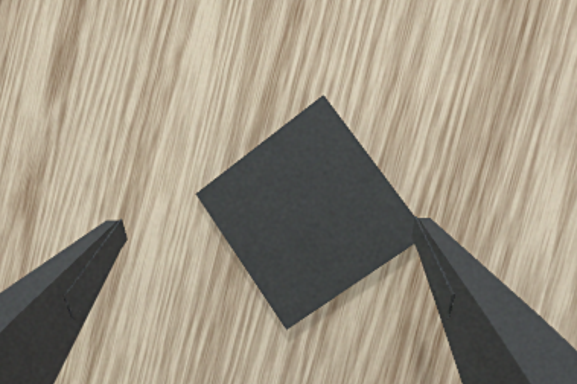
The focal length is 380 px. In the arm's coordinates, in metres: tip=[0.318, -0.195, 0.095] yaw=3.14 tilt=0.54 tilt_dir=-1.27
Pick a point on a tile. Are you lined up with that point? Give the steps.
Tile: at (308, 212)
Where the gripper would land: (285, 221)
Gap right in the image ≈ 0.011 m
Gap up in the image ≈ 0.004 m
Image right, in the arm's axes = (cos(yaw), sin(yaw)) = (cos(3.14), sin(3.14)) = (-1.000, 0.002)
Image up, in the arm's axes = (-sin(yaw), cos(yaw)) = (-0.002, -1.000)
Move = gap right × image right + gap up × image up = 0.011 × (-1.000, 0.002) + 0.004 × (-0.002, -1.000) = (-0.011, -0.004) m
Goal = tip + move = (0.318, -0.195) + (-0.011, -0.004) = (0.307, -0.199) m
Distance to move = √((-0.011)² + (-0.004)²) = 0.012 m
Lined up (within 0.02 m)? 0.012 < 0.02, so yes
